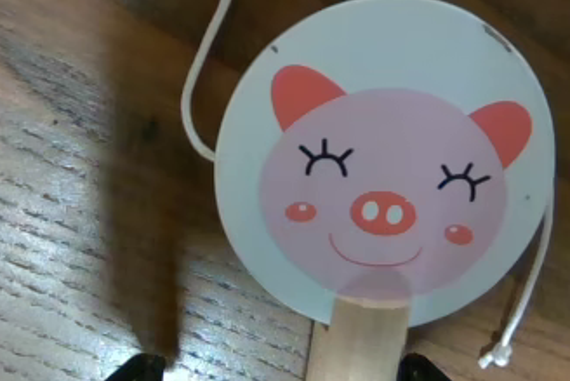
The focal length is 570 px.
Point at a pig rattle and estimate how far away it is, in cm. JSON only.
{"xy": [383, 157], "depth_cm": 7.9}
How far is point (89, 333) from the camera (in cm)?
9.9
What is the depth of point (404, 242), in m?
0.09
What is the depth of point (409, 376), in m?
0.09
